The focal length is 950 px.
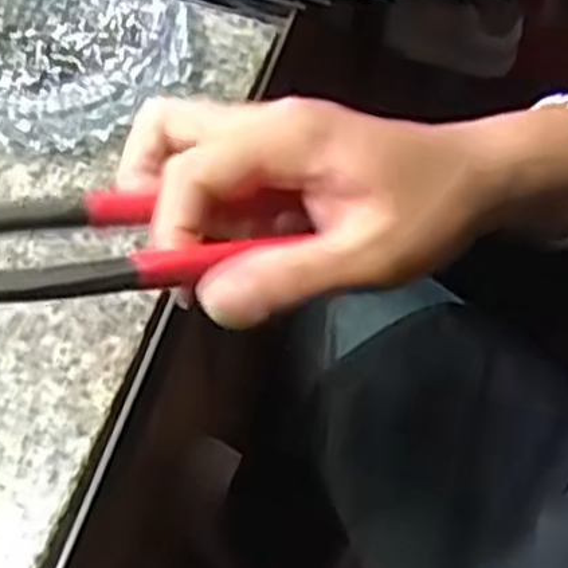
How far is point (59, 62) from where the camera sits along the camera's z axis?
1.537 ft

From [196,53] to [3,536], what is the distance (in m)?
0.259

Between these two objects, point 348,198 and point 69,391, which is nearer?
point 348,198

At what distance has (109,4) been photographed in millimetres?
488

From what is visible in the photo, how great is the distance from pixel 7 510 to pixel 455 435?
0.239 m

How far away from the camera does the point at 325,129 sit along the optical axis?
1.003ft

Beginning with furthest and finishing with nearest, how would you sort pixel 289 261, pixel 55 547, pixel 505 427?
pixel 505 427
pixel 55 547
pixel 289 261

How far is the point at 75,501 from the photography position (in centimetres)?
37.0

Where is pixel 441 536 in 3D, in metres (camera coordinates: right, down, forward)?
(0.085, 0.136, 0.508)

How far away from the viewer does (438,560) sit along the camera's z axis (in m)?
0.509

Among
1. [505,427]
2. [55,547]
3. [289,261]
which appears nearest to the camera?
[289,261]

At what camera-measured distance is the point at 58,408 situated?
387mm

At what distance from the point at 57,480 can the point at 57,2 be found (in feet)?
0.824

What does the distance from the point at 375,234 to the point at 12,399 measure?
17.9 cm

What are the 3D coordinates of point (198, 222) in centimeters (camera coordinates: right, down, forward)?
(-2.7, -1.9, 29.9)

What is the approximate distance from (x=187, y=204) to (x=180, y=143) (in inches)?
1.44

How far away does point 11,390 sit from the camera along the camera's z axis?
0.391 meters

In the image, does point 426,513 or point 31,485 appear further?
point 426,513

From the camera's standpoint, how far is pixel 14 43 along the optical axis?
477 millimetres

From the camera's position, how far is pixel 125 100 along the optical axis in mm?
436

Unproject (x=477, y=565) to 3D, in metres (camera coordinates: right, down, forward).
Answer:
(0.104, 0.152, 0.505)

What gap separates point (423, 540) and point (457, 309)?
0.138 m
